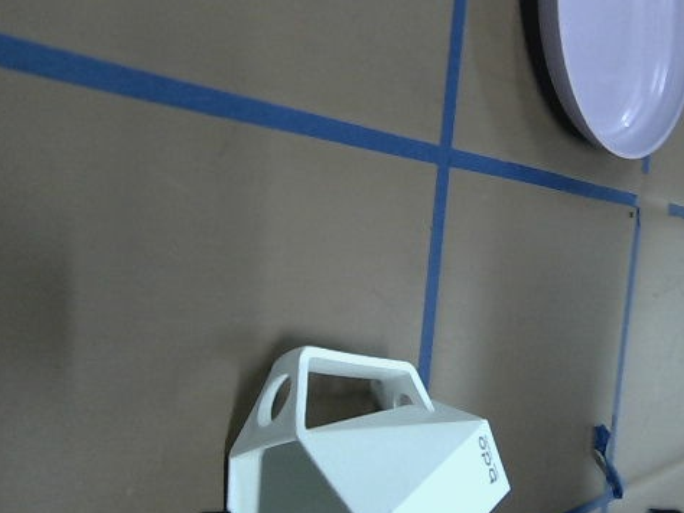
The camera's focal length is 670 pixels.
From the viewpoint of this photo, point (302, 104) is 0.280 m away.
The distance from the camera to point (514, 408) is 0.412 m.
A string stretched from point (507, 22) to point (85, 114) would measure 0.242 m.
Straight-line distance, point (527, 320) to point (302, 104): 0.214 m.
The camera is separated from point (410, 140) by 0.326 m.
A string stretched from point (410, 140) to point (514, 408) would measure 0.191 m.
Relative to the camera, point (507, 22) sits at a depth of 0.369 m.
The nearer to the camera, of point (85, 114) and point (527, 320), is point (85, 114).
